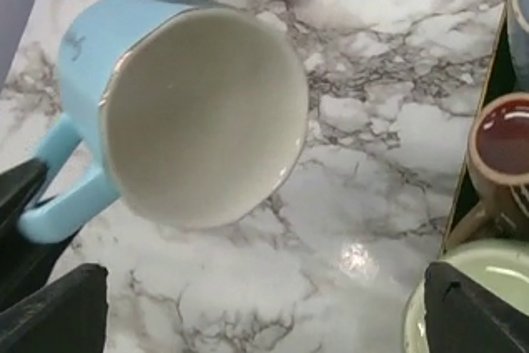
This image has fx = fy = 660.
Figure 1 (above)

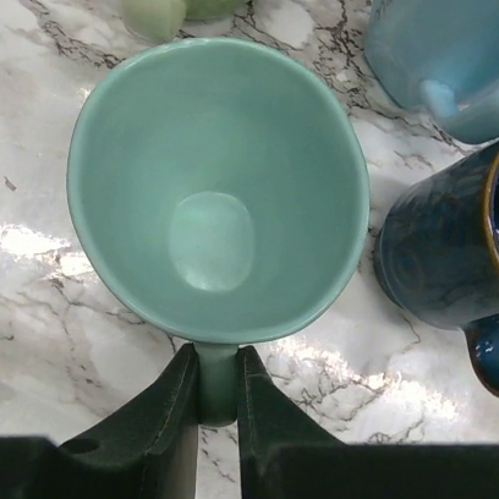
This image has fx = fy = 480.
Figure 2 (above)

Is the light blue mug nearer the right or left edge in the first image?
left
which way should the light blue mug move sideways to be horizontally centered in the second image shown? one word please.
left
